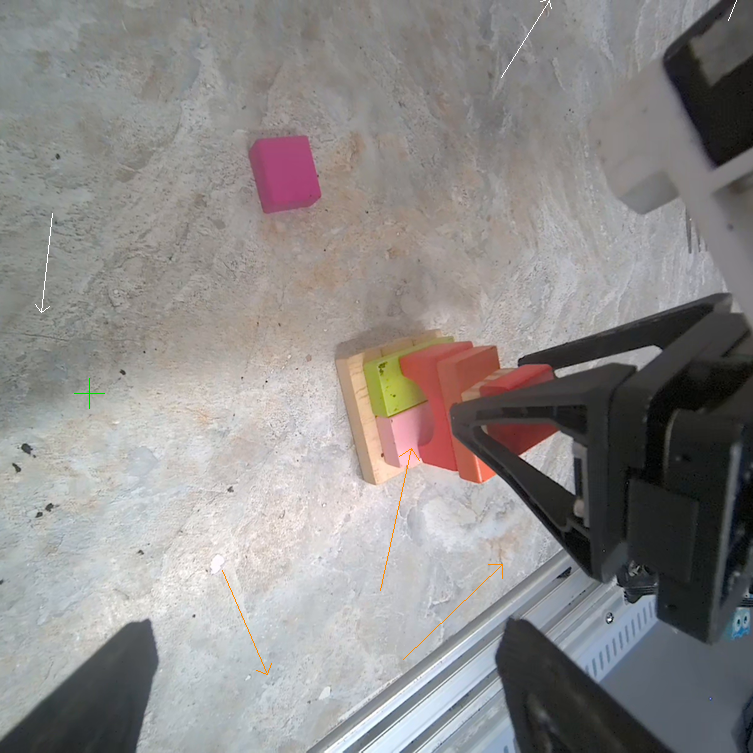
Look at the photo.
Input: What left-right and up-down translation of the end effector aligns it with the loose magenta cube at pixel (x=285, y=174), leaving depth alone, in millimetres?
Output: Left by 19 millimeters / up by 88 millimeters.
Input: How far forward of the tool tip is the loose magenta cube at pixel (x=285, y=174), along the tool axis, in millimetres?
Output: 184 millimeters.
